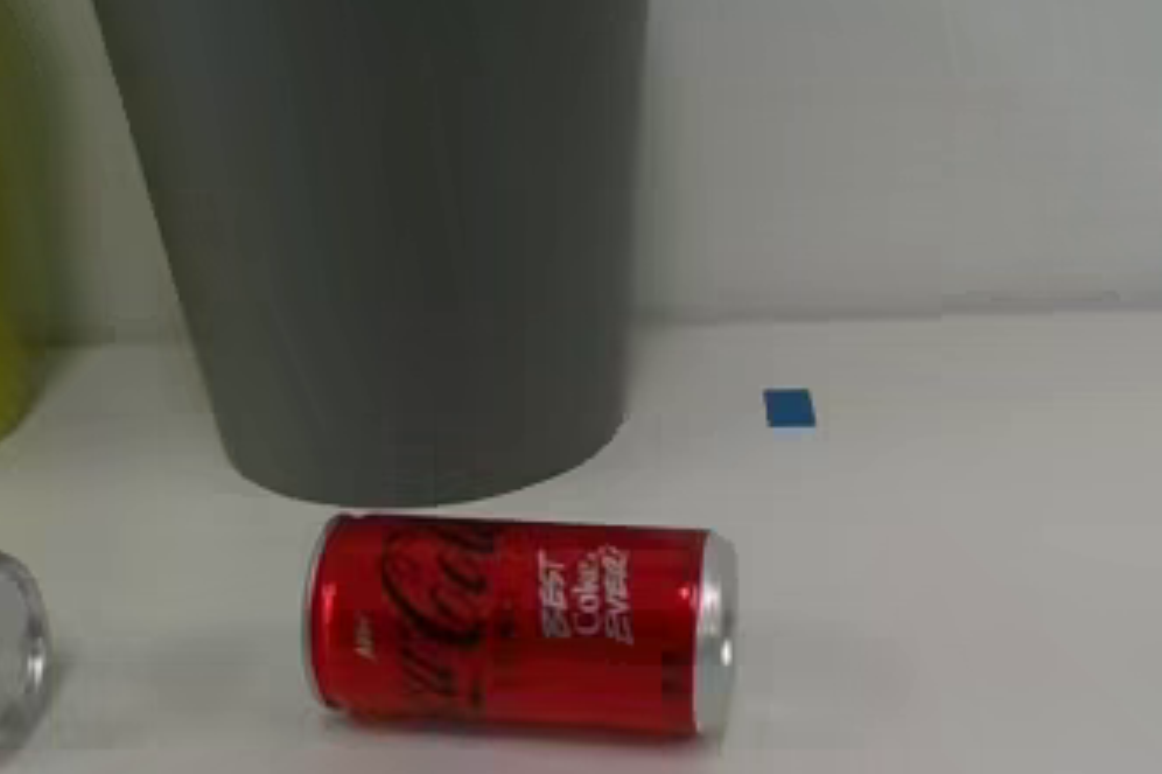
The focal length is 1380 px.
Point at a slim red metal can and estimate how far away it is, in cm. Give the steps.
Location: (519, 628)
Endpoints: (305, 615), (731, 639)
Span in the image = √((731 − 305)² + (639 − 615)²) = 427 px
Physical span ≈ 10.7 cm
Depth = focal length × physical span / span in the image = 1380 × 10.7 / 427 = 34.6 cm
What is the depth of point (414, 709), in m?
0.351
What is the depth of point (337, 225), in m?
0.427
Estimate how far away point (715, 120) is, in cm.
59.8
